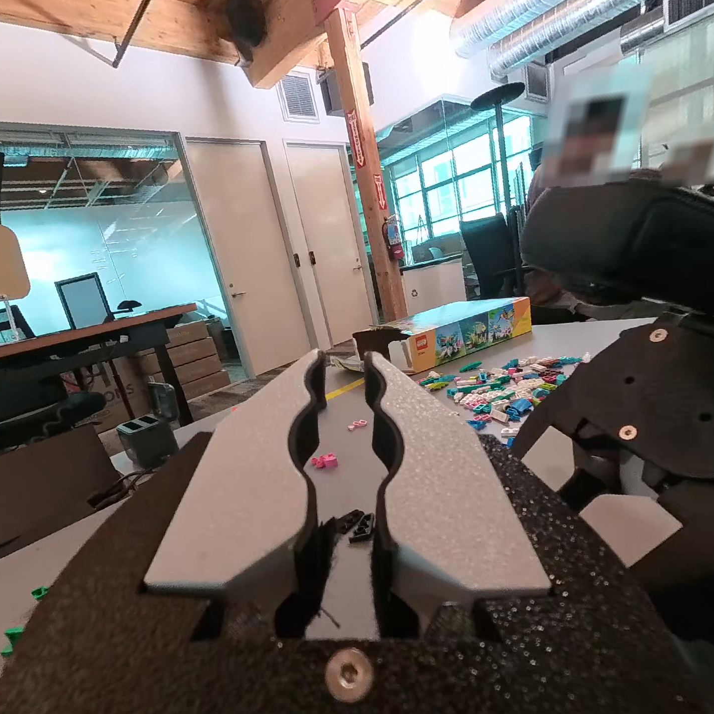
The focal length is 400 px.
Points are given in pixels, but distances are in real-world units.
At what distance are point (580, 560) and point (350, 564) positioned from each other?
0.200 meters

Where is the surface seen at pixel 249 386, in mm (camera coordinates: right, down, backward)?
(-1095, 333, -4037)

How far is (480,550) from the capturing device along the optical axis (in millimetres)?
66

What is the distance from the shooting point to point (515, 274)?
214.1 cm

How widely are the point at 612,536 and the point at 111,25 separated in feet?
15.658

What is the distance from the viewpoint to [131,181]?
3722 millimetres

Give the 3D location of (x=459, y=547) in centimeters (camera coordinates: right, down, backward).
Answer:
(1.8, 3.3, -6.7)

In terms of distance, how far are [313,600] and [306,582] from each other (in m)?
0.015

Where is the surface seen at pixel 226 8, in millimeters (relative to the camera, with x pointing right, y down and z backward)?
(-1236, -3236, -4104)

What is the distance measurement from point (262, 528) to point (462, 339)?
2.045ft

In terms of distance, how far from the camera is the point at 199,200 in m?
3.992

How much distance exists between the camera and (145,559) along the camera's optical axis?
0.063m

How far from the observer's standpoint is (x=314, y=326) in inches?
196.03

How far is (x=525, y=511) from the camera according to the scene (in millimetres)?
75

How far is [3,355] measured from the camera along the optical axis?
50.05 inches

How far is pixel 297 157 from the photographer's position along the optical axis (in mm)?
4921

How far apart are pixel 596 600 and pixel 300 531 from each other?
4.8cm

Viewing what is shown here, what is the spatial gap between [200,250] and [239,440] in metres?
4.463
